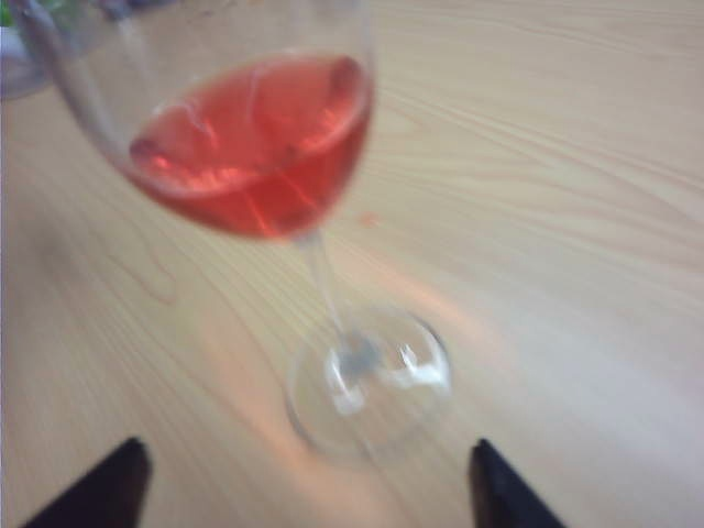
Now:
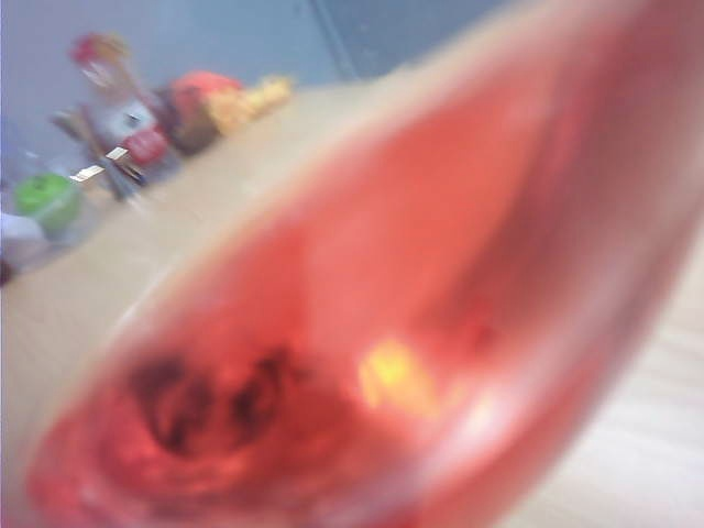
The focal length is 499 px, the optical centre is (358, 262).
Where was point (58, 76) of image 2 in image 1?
out of view
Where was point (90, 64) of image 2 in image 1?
out of view
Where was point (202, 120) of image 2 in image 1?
out of view
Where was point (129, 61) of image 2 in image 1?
out of view
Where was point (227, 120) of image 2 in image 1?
out of view
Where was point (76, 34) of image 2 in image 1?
out of view
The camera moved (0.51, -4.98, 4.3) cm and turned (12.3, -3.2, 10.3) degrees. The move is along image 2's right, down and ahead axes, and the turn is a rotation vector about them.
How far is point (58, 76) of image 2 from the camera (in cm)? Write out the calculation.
Match in image 1: out of view, so can't triangulate
Estimated depth: about 84.1 cm
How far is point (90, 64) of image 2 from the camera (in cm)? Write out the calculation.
Match in image 1: out of view, so can't triangulate
Estimated depth: about 86.0 cm
